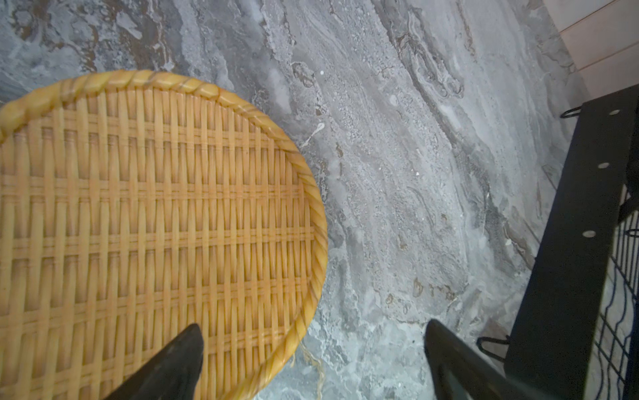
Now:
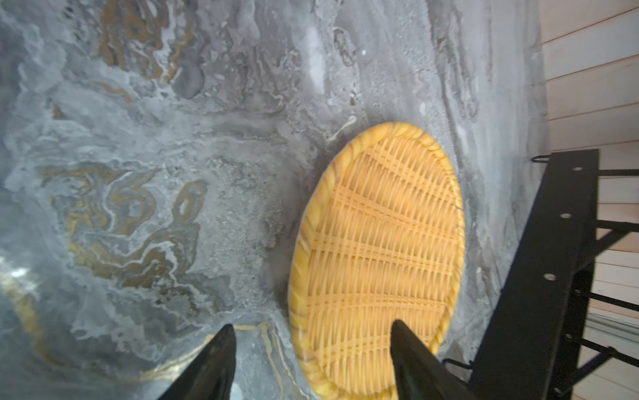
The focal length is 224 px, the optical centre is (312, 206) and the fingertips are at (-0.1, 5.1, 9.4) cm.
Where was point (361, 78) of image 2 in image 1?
[323, 92]
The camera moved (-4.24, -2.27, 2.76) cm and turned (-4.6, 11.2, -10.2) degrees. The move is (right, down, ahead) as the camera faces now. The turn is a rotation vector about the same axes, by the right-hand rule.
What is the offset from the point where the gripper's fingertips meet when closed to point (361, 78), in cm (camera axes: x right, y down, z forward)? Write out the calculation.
Same point in image 1: (323, 92)
Lens distortion: small
With the camera's turn undone = (323, 92) rotated by (4.6, -11.2, 10.2) degrees = (301, 68)
Disparity in x = 301 - 361 = -60 px
Pixels from centre = 301 - 312 = -11 px
Depth = (focal length * move right - pixels from centre * move ahead) / disparity = (224 * (-4.24) - (-11) * 2.76) / (-60) = (-949.76 - (-30.36)) / (-60) = -919.4 / (-60) = 15.3 cm
Right of the camera ≈ 3.3 cm
Down from the camera ≈ -8.2 cm
Offset = (right, down, depth) - fingertips = (3.3, -8.2, 15.3) - (-0.1, 5.1, 9.4) = (3.4, -13.3, 5.9) cm
Between the fingers? no
